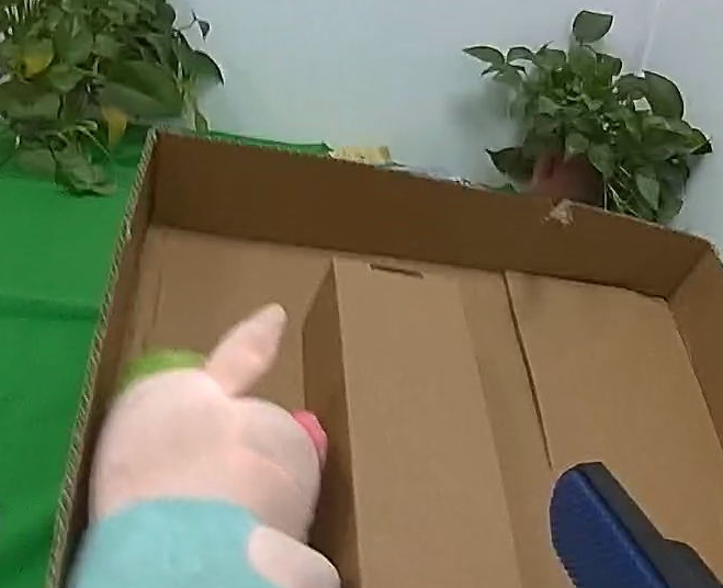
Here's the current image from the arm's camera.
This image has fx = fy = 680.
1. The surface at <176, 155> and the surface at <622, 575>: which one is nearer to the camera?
Closer: the surface at <622, 575>
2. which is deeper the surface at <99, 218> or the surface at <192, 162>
It would be the surface at <99, 218>.
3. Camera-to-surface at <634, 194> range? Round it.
I'd say 114 cm.
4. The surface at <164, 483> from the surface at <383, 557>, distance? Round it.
It's about 10 cm.
